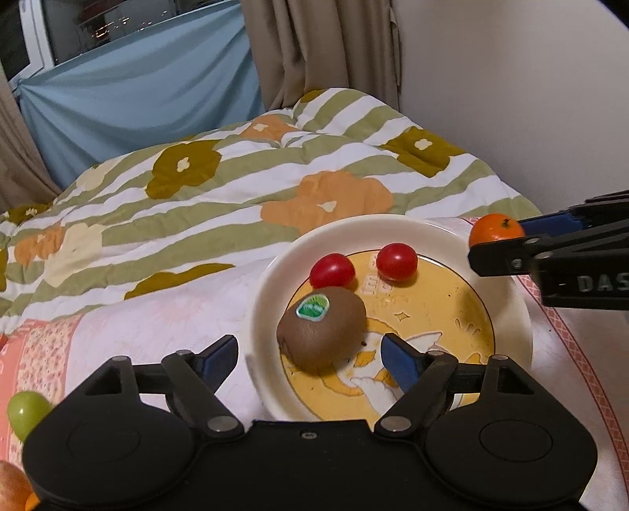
- Identify the one closer to the camera: point <429, 467> or the kiwi seen at <320, 328>.
- Point <429, 467> is nearer the lens.
- Work out how far the plate seen at <267, 283> is from the camera's viewpoint. Use centimetres.
- That's 21.4 cm.
- Is point <68, 167> or is point <137, 359> the farther one from the camera?
- The more distant is point <68, 167>.
- From the camera, how far is point <438, 361>, in centimetres?
- Roughly 9.5 cm from the viewpoint.
- Give me the depth of point <230, 260>. Use centimetres.
- 53.7 cm, roughly.
- How far into the scene is point <333, 102>, counting from the camera, in centimetres?
- Maybe 89.3 cm.
- Compute the depth of point <260, 36> in camera coordinates. Use centimetres.
- About 83.1 cm from the camera.
